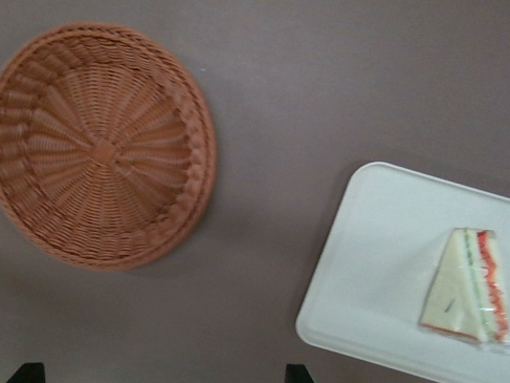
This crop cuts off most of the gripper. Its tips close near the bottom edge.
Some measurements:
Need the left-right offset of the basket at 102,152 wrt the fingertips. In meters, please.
Just about 0.112 m left.
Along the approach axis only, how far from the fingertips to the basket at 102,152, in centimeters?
Approx. 38.9 cm.
